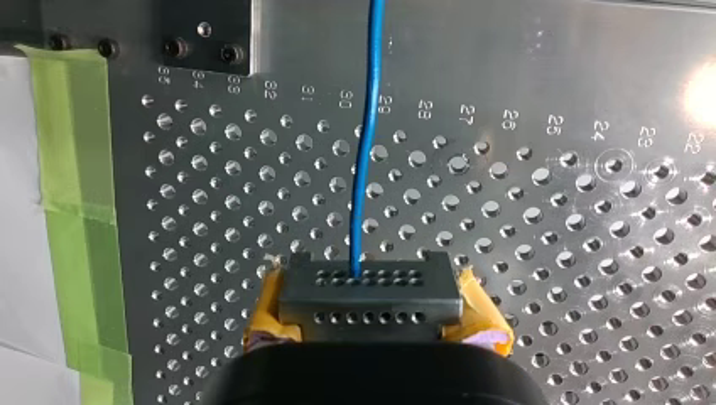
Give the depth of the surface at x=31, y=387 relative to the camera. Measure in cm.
37.5 cm
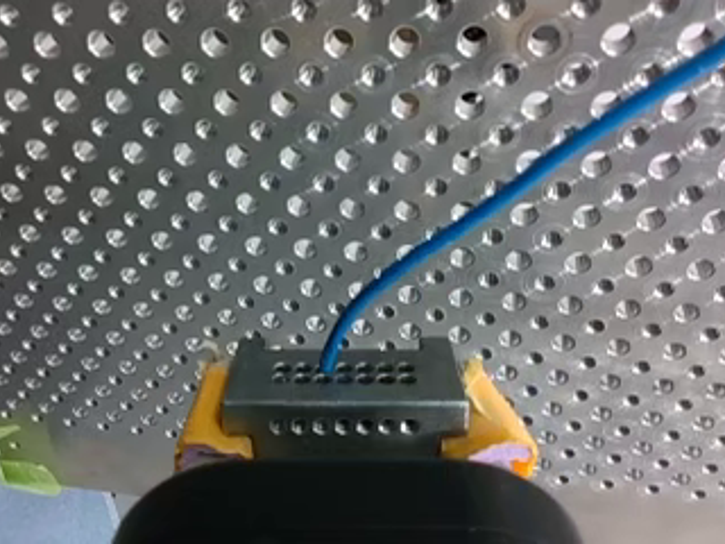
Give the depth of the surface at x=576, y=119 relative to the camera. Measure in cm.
21.5 cm
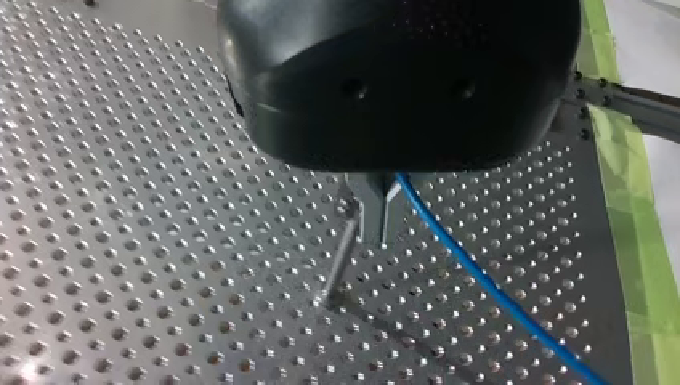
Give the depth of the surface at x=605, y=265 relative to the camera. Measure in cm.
40.0 cm
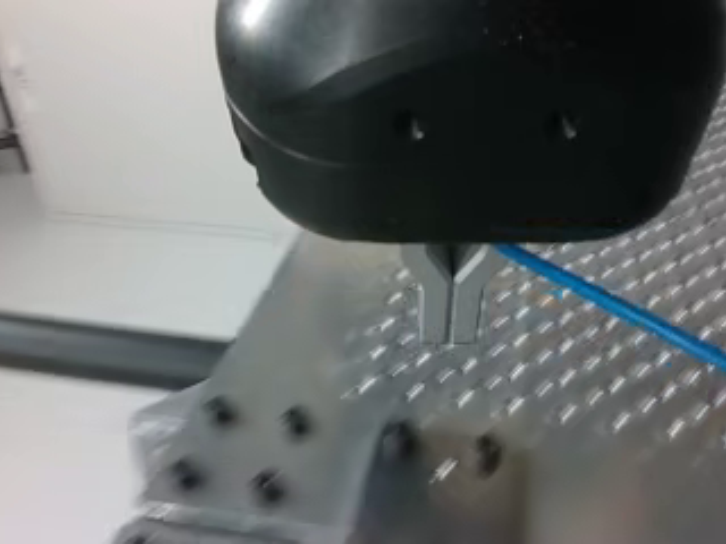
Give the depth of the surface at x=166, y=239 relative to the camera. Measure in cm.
166.0 cm
